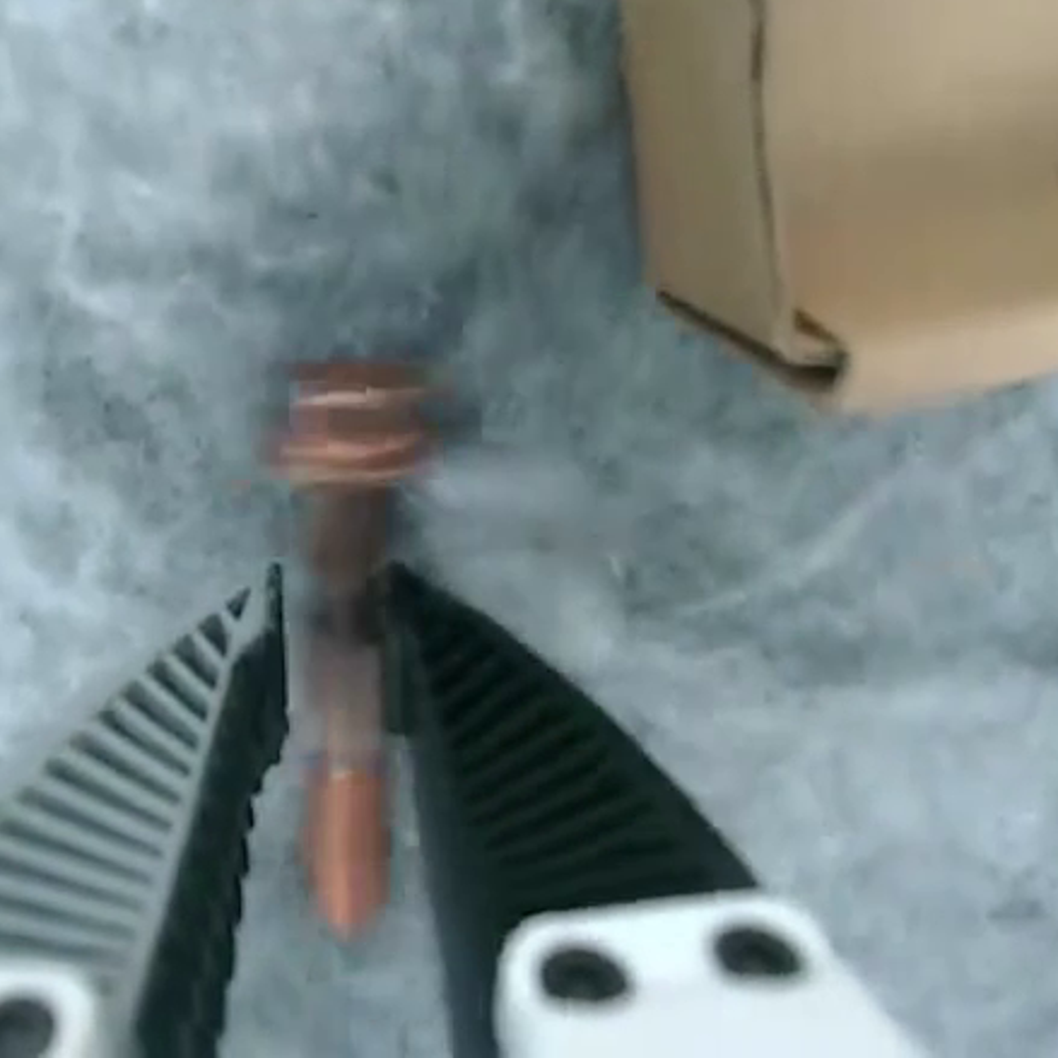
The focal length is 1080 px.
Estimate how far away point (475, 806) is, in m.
0.092
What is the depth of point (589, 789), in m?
0.092
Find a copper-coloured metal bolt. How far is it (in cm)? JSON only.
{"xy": [353, 442], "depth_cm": 11.7}
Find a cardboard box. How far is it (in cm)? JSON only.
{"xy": [904, 104], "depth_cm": 12.2}
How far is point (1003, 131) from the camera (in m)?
0.123
